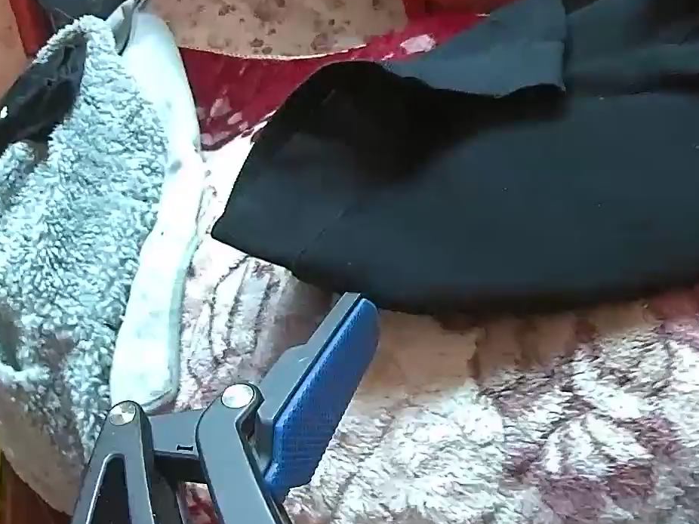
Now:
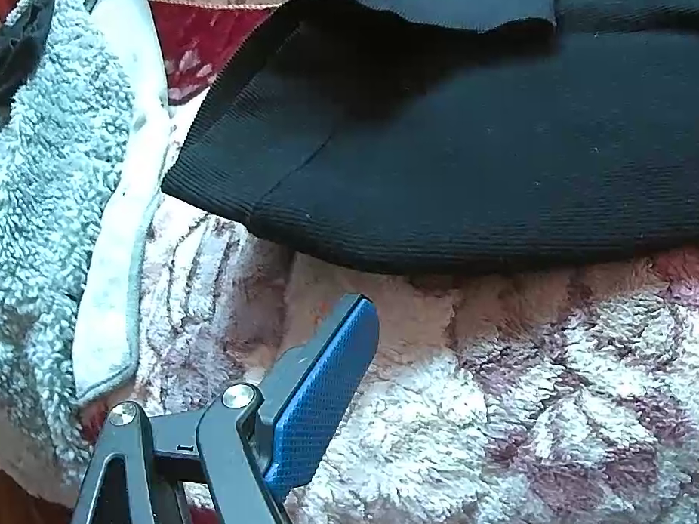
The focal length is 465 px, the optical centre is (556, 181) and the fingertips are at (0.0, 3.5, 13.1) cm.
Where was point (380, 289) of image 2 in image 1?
[409, 326]
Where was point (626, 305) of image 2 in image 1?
[625, 340]
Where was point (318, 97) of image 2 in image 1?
[352, 156]
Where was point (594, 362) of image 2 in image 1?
[597, 389]
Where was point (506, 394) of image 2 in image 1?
[521, 417]
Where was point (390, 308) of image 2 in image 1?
[419, 342]
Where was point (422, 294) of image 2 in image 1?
[448, 332]
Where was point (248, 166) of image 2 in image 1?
[290, 218]
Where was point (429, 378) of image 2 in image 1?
[454, 404]
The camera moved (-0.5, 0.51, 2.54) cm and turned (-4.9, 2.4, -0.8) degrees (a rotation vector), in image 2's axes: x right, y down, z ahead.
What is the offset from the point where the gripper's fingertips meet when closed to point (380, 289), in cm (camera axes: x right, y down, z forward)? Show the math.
Same point in image 1: (409, 326)
Lens distortion: too large to triangulate
Depth by eye ≈ 16.8 cm
Right of the camera ≈ -6.8 cm
Down from the camera ≈ 4.2 cm
Offset = (right, down, depth) - fingertips = (-6.8, 4.2, 16.8) - (0.0, 3.5, 13.1) = (-6.8, 0.7, 3.7) cm
Between the fingers? no
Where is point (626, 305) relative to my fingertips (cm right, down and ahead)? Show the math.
Same point in image 1: (625, 340)
Lens distortion: small
Without the rotation = (625, 340) rotated by (4.9, -2.4, 0.8) degrees = (602, 297)
Parallax in x = 602 - 626 = -24 px
Pixels from centre = 602 - 556 = 46 px
Depth = (focal length * move right - pixels from centre * move ahead) / parallax = (465 * (-0.5) - 46 * 2.54) / (-24) = (-232.5 - 116.84) / (-24) = -349.34 / (-24) = 14.6 cm
Right of the camera ≈ 2.3 cm
Down from the camera ≈ 4.0 cm
Offset = (right, down, depth) - fingertips = (2.3, 4.0, 14.6) - (0.0, 3.5, 13.1) = (2.3, 0.5, 1.5) cm
Between the fingers? maybe
